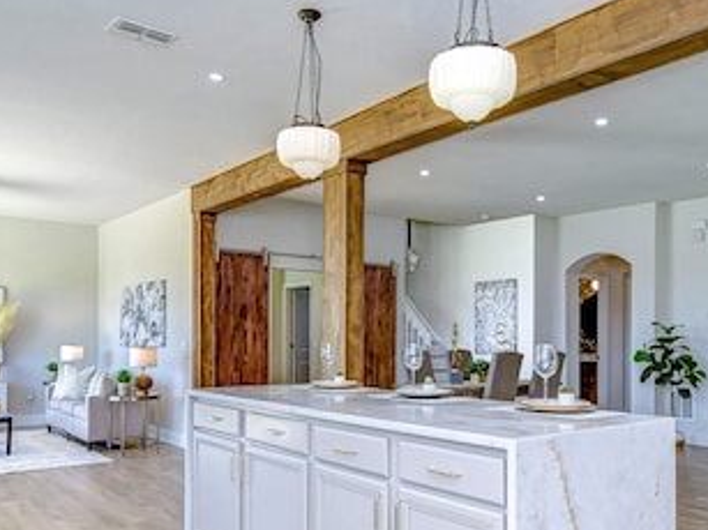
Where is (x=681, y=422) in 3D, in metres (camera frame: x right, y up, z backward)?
(3.92, -1.91, -8.36)

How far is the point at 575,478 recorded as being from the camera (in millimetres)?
2147

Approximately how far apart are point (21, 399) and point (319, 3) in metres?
8.26

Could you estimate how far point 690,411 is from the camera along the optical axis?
27.3ft

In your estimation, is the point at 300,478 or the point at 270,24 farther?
the point at 270,24

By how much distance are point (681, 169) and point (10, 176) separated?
6.72 metres

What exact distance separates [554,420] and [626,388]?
26.4 ft

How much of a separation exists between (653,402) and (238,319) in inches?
202

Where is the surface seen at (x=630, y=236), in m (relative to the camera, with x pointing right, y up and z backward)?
(3.43, 0.33, -8.84)

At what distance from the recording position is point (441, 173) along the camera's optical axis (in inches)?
283

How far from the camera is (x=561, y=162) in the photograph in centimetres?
669

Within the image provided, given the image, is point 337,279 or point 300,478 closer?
point 300,478

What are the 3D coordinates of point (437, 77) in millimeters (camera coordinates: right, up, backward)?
(335, 742, -2916)

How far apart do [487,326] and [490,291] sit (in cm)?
49

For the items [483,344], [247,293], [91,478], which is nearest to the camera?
[91,478]

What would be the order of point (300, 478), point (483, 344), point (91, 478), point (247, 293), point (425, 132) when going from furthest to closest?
point (483, 344) > point (247, 293) > point (91, 478) > point (425, 132) > point (300, 478)

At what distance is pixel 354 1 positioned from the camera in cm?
355

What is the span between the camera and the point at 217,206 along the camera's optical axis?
290 inches

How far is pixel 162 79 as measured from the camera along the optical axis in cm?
465

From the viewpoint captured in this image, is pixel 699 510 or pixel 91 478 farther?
pixel 91 478

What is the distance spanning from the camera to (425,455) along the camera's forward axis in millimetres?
2318

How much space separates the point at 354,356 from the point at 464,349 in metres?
5.31

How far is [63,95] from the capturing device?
4988mm
